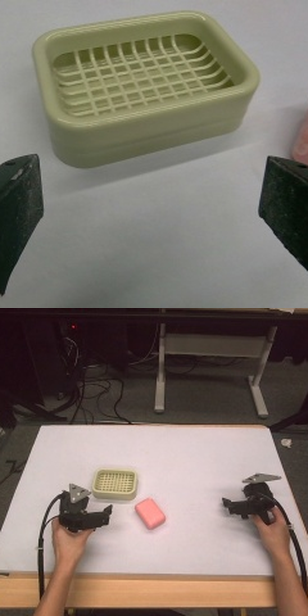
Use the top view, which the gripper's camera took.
Teleop here, how wide is the soap dish @ (144, 88) so I can set the jaws? [cm] No need to be exact. Answer: approximately 12 cm
What's the distance from my viewpoint to the soap dish @ (144, 88)? [cm] No need to be exact. Answer: approximately 17 cm
